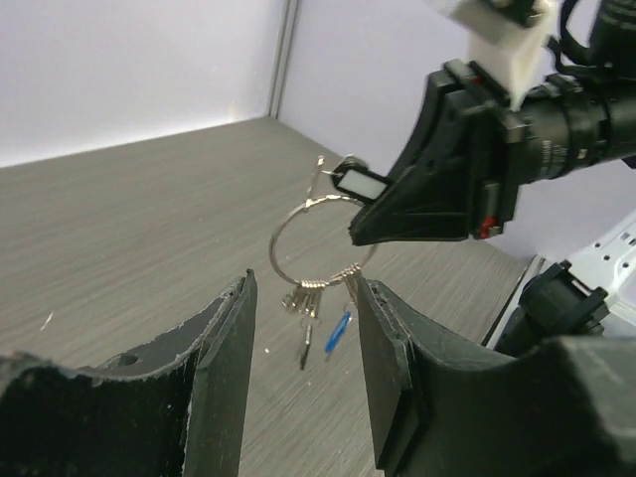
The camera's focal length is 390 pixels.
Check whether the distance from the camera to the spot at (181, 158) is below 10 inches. Nope
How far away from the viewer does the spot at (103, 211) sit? By my estimate, the spot at (103, 211) is 22.6 inches from the camera.
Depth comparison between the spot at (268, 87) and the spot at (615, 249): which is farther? Between the spot at (268, 87) and the spot at (615, 249), the more distant from the lens is the spot at (268, 87).
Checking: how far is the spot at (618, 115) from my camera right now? From where the picture was taken, the spot at (618, 115) is about 8.6 inches away.
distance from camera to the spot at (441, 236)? The scene depth at the spot at (441, 236) is 10.5 inches.
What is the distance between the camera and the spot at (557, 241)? The scene depth at the spot at (557, 241) is 28.8 inches.
